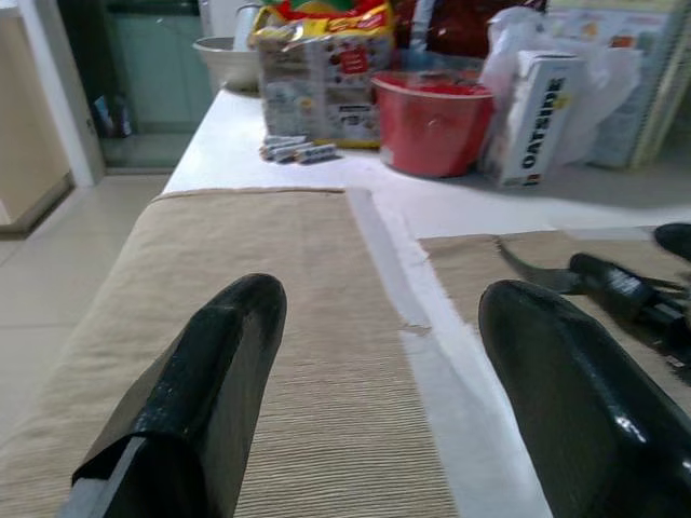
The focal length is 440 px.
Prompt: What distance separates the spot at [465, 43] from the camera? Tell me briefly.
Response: About 0.467 m from the camera.

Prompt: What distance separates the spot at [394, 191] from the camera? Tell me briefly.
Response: About 0.407 m from the camera.

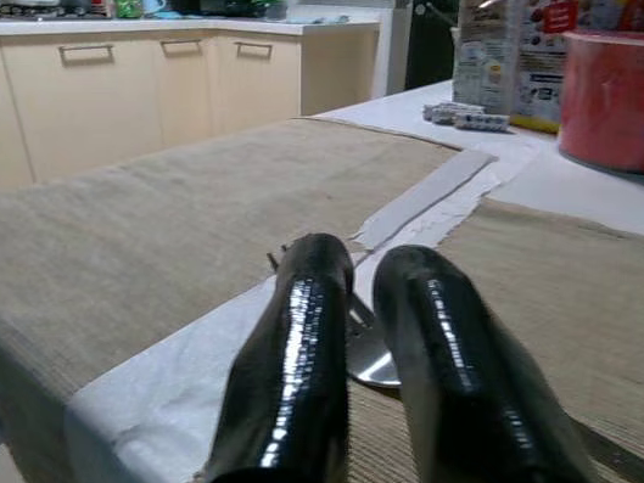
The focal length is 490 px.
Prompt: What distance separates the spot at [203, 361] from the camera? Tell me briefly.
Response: About 0.149 m from the camera.

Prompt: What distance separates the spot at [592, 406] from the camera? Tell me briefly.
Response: About 0.135 m from the camera.

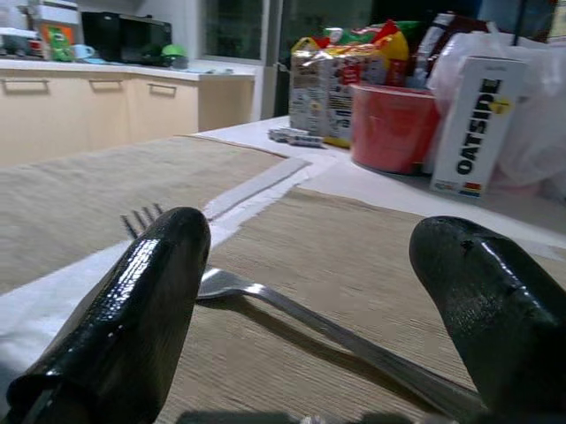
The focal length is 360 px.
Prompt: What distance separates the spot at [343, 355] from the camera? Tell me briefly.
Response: About 0.130 m from the camera.

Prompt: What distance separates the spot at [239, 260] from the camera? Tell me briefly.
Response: About 0.188 m from the camera.

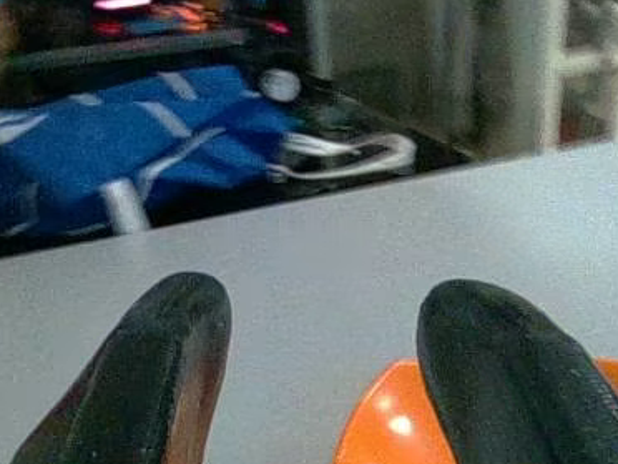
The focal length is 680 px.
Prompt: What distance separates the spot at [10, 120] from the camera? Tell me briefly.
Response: About 0.702 m from the camera.

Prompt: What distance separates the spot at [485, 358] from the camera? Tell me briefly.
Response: About 0.078 m from the camera.

